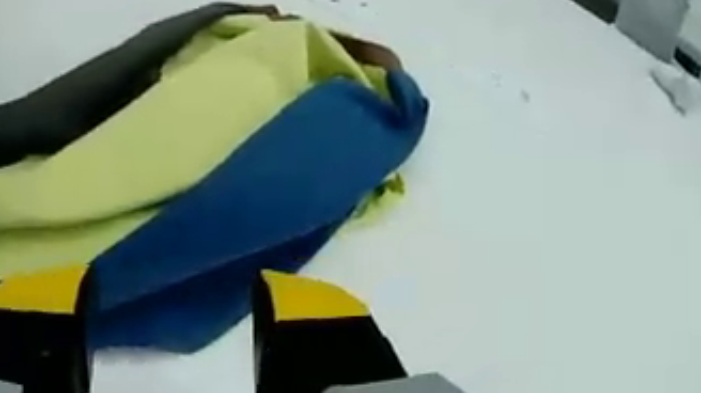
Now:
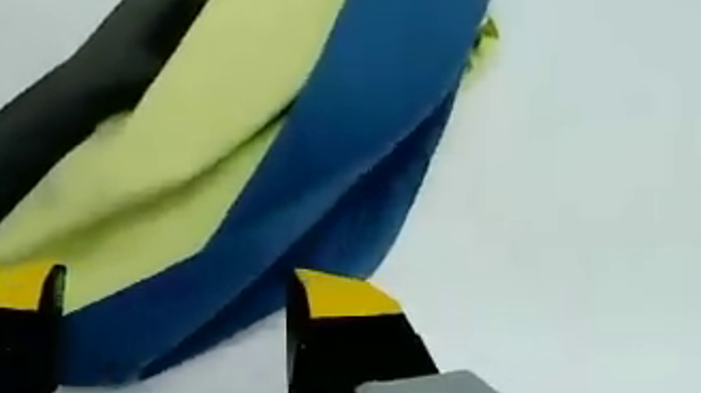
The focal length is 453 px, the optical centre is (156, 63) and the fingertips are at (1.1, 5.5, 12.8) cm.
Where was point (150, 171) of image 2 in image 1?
[48, 207]
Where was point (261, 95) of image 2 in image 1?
[159, 178]
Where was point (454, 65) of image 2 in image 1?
[345, 203]
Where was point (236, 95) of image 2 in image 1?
[139, 170]
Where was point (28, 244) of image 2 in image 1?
out of view
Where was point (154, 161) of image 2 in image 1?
[52, 200]
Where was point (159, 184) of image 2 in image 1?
[52, 219]
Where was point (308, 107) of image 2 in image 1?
[192, 202]
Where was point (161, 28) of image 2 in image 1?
[101, 99]
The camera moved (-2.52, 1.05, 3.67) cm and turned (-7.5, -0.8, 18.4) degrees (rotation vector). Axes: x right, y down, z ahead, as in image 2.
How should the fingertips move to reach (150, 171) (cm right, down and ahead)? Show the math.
In image 1: (48, 207)
Lens distortion: too large to triangulate
Estimated depth ≈ 15.6 cm
Right of the camera = (x - centre x) · depth / focal length = (150 - 156) · 15.6 / 453 = -0.2 cm
Down from the camera = (y - centre y) · depth / focal length = (171 - 63) · 15.6 / 453 = 3.7 cm
From the fingertips = (right, down, depth) - fingertips = (-0.2, 3.7, 15.6) - (1.1, 5.5, 12.8) = (-1.3, -1.8, 2.8) cm
If I closed now, would that point be between the fingertips? no
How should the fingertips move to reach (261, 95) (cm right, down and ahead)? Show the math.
In image 1: (159, 178)
Lens distortion: small
Without the rotation = (159, 178) rotated by (7.5, 0.8, -18.4) degrees = (191, 110)
Shift in x = 191 - 261 = -70 px
Pixels from centre = 191 - 156 = 35 px
Depth = (focal length · move right - pixels from centre · move ahead) / shift = (453 · (-2.52) - 35 · 3.67) / (-70) = (-1141.56 - 128.45) / (-70) = -1270.01 / (-70) = 18.1 cm
Right of the camera = (x - centre x) · depth / focal length = (261 - 156) · 18.1 / 453 = 4.2 cm
Down from the camera = (y - centre y) · depth / focal length = (95 - 63) · 18.1 / 453 = 1.3 cm
From the fingertips = (right, down, depth) - fingertips = (4.2, 1.3, 18.1) - (1.1, 5.5, 12.8) = (3.1, -4.2, 5.3) cm
If I closed now, would that point be between the fingertips? no
